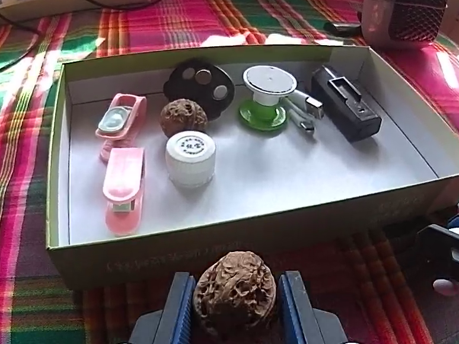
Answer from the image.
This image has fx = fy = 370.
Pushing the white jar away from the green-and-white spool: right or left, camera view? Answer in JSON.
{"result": "left"}

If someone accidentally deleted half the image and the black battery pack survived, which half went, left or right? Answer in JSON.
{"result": "left"}

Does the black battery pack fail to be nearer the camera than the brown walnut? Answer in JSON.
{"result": "yes"}

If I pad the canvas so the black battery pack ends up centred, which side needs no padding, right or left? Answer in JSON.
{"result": "left"}

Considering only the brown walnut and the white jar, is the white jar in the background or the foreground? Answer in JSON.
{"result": "the background"}

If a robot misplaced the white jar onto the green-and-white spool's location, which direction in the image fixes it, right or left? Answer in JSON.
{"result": "left"}

